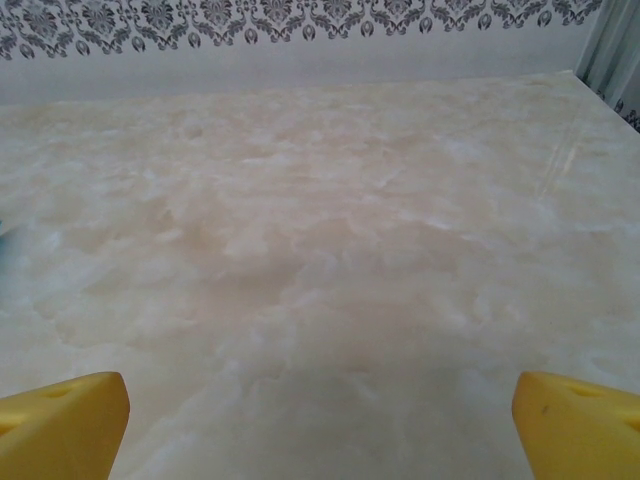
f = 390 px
The point at (463, 236) has a depth from the camera of 24.5cm.
Measured from the camera, the point at (475, 197) is 27.1cm away.
Out of the point at (402, 399) and the point at (431, 216), the one further from the camera is the point at (431, 216).
